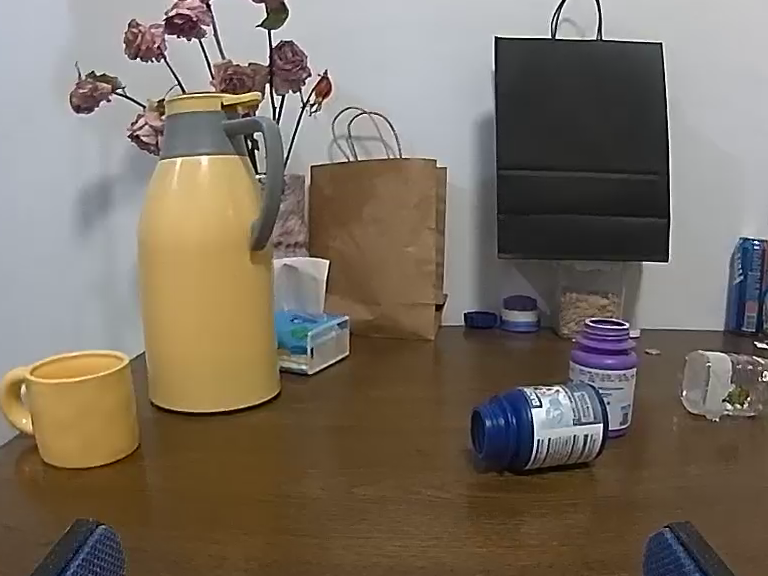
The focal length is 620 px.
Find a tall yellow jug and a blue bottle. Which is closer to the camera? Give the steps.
Tall yellow jug: at (205, 230), depth: about 54.1 cm
Blue bottle: at (527, 428), depth: about 43.6 cm
Comparison: 43.6 < 54.1
Answer: blue bottle
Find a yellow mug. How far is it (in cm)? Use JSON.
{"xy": [72, 401], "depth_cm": 44.0}
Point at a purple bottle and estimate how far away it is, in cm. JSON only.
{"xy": [605, 347], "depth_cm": 50.8}
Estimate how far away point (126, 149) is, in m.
0.97
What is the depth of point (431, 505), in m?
0.42
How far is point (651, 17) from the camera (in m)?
0.84
